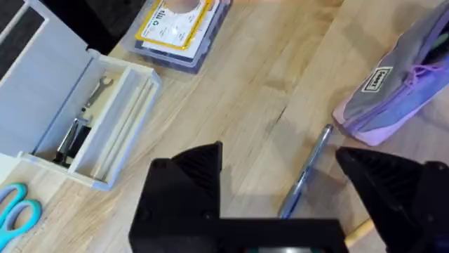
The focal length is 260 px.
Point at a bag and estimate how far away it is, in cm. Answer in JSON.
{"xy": [409, 77], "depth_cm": 26.7}
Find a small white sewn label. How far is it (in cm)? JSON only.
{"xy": [374, 83], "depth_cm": 31.0}
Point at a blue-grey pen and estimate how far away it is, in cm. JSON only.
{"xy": [289, 204], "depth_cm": 32.1}
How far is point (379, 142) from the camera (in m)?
0.33
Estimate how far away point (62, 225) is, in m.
0.36
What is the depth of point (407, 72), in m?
0.27
